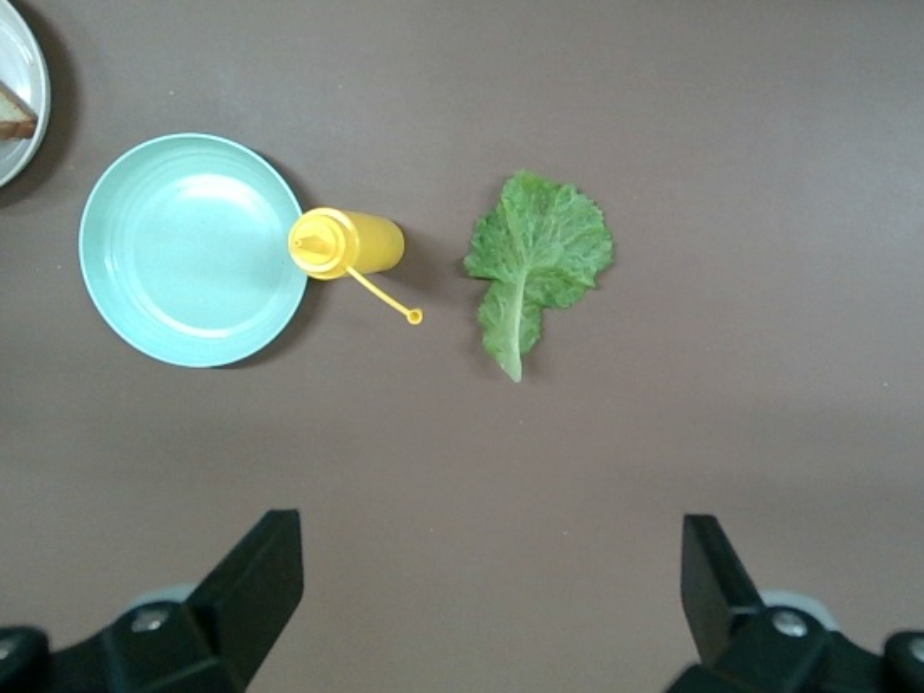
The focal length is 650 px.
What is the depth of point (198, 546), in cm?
59.7
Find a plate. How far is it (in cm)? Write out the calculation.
Location: (192, 274)
Opposite edges: (180, 135), (202, 366)
Apparent span = √((202 - 180)² + (366 - 135)²) = 232 px
Actual span ≈ 19.8 cm
Distance = focal length × actual span / apparent span = 650 × 19.8 / 232 = 55.5 cm
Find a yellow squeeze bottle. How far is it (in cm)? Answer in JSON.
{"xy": [332, 244], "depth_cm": 41.9}
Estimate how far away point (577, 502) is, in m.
0.59
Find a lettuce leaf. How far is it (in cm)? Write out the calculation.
Location: (542, 247)
Opposite edges: (479, 322), (581, 195)
Apparent span = √((581 - 479)² + (322 - 195)²) = 163 px
Actual span ≈ 13.9 cm
Distance = focal length × actual span / apparent span = 650 × 13.9 / 163 = 55.4 cm
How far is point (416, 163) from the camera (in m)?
0.57
